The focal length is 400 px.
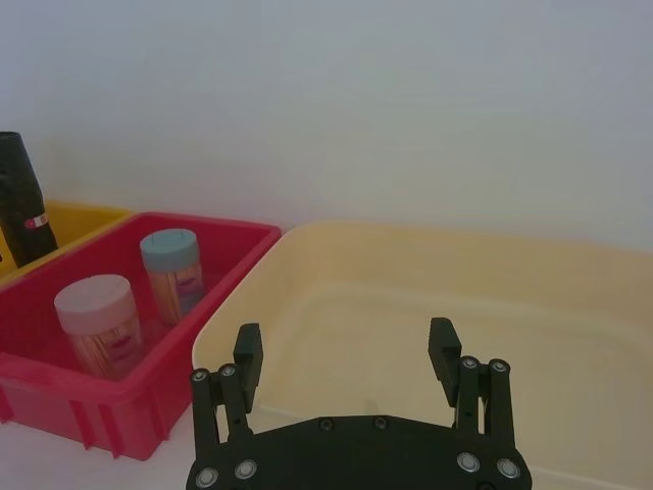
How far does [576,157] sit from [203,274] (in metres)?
0.38

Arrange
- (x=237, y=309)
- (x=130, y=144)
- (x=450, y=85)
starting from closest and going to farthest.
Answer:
(x=237, y=309)
(x=450, y=85)
(x=130, y=144)

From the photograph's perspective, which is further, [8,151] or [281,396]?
[8,151]

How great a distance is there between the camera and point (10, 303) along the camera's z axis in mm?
314

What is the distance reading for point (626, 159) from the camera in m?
0.32

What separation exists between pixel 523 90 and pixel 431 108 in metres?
0.07

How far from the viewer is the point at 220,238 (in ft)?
1.42

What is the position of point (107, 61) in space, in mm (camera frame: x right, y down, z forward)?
(-229, -190, 411)

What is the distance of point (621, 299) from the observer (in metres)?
0.33

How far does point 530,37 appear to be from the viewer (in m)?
0.30

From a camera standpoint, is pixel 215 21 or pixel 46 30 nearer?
pixel 215 21

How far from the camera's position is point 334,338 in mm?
353

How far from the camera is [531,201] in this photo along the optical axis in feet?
1.15

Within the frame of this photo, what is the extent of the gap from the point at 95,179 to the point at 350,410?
1.326ft

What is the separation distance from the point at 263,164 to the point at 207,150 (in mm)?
65

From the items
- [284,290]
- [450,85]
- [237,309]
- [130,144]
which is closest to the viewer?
[237,309]

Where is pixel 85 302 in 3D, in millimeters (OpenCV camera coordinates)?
(-169, 40, 277)

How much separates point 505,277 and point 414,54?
8.26 inches

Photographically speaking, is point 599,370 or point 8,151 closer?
point 599,370

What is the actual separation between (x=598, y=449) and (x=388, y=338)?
0.530 ft

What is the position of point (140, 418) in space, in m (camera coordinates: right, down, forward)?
(-0.112, 0.103, 0.237)

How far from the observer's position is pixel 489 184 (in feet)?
1.16

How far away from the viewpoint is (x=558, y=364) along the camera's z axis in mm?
302
